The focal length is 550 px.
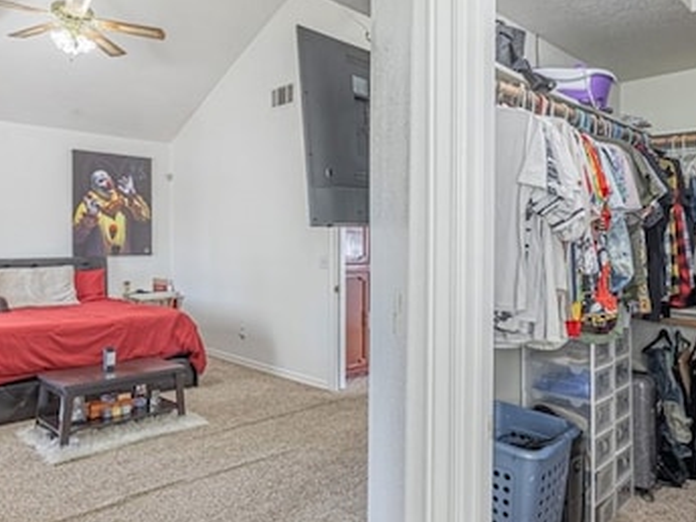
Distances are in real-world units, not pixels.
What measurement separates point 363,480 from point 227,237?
134 inches

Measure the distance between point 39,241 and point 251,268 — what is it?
7.29 feet

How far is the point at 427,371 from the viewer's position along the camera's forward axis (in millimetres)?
1217

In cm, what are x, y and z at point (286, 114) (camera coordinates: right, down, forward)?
(-54, -132, 495)

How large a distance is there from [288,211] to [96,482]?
8.88 feet

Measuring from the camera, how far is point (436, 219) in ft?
3.90

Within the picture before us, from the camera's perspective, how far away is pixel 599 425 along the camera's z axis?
2.35m

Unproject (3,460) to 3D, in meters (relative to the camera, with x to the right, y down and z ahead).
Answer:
(-1.93, 1.11, 3.23)

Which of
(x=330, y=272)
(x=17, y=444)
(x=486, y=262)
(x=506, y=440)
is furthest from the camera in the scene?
(x=330, y=272)

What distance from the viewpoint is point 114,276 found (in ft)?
20.3

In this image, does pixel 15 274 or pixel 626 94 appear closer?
pixel 626 94

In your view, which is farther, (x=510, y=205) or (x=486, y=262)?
(x=510, y=205)

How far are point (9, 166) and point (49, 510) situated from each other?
407cm

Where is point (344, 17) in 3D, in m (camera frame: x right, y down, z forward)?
(-0.02, -1.97, 4.42)

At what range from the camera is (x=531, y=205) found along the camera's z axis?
1879 millimetres

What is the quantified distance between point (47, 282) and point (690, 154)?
5309 mm

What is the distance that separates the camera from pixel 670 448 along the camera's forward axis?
273 cm

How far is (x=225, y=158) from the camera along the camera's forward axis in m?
5.72

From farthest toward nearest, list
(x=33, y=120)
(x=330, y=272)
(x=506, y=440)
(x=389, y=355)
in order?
(x=33, y=120), (x=330, y=272), (x=506, y=440), (x=389, y=355)

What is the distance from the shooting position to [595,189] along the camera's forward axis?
2.09 metres

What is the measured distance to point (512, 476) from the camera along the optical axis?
6.41 ft

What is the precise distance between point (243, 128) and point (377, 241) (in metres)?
4.03

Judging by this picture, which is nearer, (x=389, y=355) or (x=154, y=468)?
(x=389, y=355)
